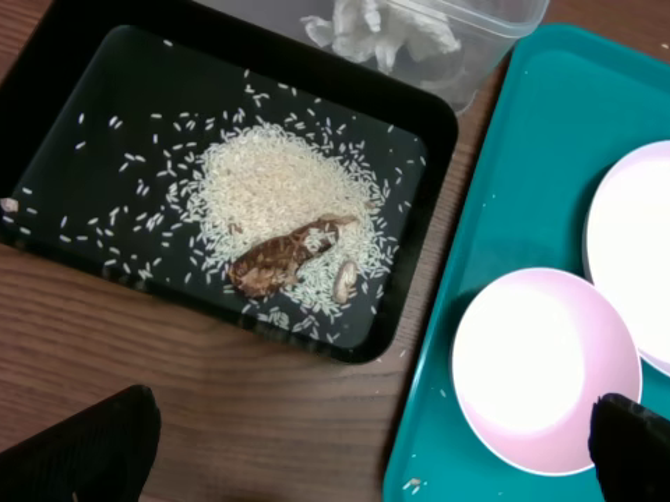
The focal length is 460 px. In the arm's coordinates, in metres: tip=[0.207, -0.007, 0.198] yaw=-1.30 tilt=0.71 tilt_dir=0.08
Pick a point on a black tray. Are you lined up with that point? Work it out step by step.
Black tray: pixel (131, 60)
Going straight down, the gripper lands at: (322, 377)
Gap right in the picture ≈ -0.143 m
Gap up in the picture ≈ 0.214 m
Picture right, in the arm's axes = (cos(yaw), sin(yaw)) = (cos(-1.30), sin(-1.30)) = (0.267, -0.964)
Picture up, in the arm's axes = (-sin(yaw), cos(yaw)) = (0.964, 0.267)
Move = gap right × picture right + gap up × picture up = -0.143 × (0.267, -0.964) + 0.214 × (0.964, 0.267) = (0.168, 0.195) m
Goal = tip + move = (0.207, -0.007) + (0.168, 0.195) = (0.375, 0.188) m
Distance to move = √(0.168² + 0.195²) = 0.257 m
Lined up (within 0.02 m)? 0.257 ≥ 0.02, so no
